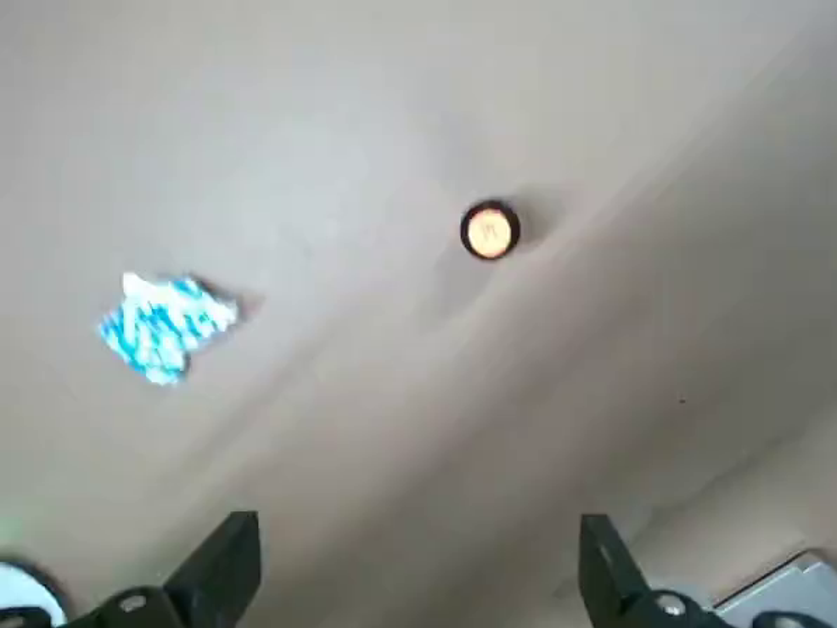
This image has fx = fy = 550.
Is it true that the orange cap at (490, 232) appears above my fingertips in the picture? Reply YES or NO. YES
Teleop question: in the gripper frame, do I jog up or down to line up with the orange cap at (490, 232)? Up
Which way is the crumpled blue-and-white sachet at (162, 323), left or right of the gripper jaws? Left
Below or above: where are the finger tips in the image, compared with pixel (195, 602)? Above
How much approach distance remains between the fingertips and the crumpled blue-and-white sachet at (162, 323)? About 34.2 cm
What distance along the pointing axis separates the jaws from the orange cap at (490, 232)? About 23.9 cm
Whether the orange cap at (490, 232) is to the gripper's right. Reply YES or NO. YES
